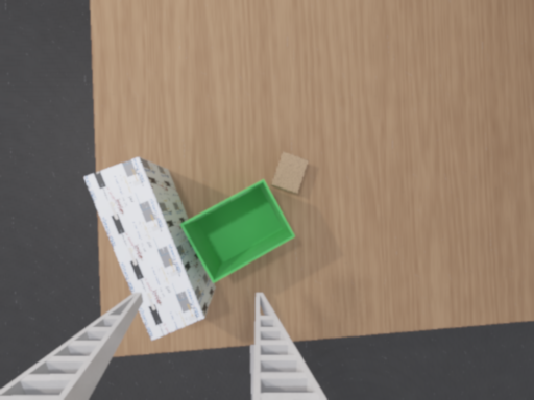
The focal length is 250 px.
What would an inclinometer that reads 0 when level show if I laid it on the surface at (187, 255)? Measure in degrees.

90

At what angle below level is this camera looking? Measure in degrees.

85

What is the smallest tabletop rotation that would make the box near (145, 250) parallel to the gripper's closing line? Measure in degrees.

67

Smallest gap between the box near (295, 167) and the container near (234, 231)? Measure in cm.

1.3

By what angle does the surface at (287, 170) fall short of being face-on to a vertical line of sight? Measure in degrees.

0

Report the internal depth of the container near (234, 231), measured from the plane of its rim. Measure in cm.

7.8

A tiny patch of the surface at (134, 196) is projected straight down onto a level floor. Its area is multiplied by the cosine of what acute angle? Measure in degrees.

0

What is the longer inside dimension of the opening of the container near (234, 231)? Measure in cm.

10.7

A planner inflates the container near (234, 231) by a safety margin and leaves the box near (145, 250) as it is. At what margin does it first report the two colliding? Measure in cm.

0.8

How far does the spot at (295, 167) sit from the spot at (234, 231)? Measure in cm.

13.3

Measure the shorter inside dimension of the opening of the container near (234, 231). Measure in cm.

7.5

